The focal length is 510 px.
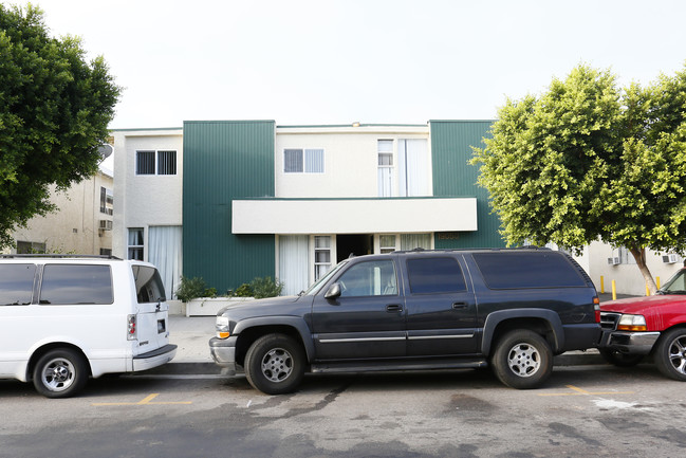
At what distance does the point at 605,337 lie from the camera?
7.79 meters

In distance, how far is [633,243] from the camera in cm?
1077

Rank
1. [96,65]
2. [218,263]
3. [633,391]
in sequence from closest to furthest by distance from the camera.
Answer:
[633,391], [96,65], [218,263]

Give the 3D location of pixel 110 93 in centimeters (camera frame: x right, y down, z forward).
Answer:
(-606, -353, 1328)

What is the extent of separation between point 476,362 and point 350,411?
2.06 m

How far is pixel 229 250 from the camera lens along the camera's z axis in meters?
17.1

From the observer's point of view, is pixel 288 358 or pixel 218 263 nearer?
pixel 288 358

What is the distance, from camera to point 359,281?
23.6ft

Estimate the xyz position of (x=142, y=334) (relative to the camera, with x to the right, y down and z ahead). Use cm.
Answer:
(-284, 149, 720)

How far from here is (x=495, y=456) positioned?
4.45 meters

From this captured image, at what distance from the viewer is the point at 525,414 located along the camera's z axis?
5.82 m

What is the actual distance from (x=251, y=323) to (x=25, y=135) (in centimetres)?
823

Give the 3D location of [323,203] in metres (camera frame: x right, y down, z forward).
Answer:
(-0.62, -0.83, 16.72)

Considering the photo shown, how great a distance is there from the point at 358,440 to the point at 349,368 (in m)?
1.93

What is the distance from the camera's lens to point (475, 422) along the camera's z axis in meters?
5.51

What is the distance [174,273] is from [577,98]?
1341 cm

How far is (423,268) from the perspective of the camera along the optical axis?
24.0 ft

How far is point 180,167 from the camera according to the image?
58.0ft

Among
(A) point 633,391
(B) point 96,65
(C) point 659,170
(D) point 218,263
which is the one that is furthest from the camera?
(D) point 218,263

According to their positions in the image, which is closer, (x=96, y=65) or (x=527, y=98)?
(x=527, y=98)

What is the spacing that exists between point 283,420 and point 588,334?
4.36 m

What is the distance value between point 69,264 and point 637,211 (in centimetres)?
1005

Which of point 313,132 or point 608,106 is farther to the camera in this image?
point 313,132
